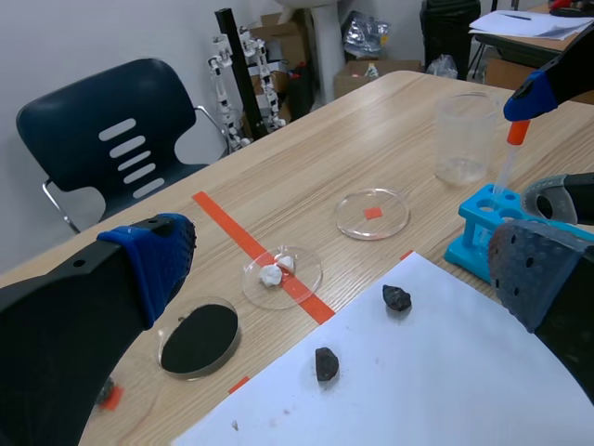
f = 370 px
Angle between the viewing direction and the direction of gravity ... 50°
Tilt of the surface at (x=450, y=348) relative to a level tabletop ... 0°
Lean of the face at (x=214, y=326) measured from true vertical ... 87°
